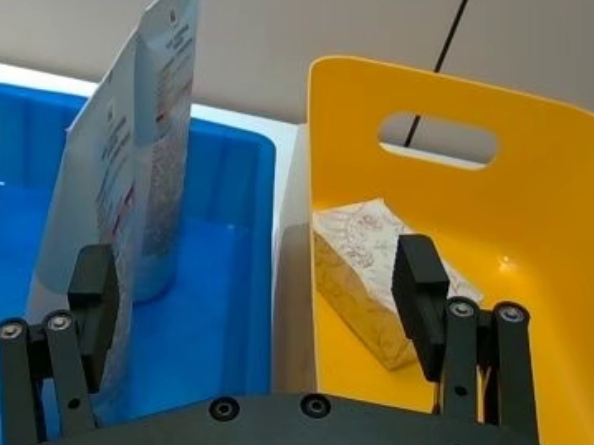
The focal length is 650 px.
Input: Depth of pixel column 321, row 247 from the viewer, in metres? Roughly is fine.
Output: 0.39 metres
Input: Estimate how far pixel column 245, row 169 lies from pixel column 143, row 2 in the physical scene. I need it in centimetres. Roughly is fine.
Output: 20 centimetres
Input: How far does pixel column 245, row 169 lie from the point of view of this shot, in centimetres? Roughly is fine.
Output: 40 centimetres
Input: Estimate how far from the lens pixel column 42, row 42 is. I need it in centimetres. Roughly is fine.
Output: 53 centimetres
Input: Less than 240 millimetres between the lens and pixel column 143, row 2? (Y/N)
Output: N
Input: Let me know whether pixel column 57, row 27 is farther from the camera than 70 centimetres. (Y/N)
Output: N
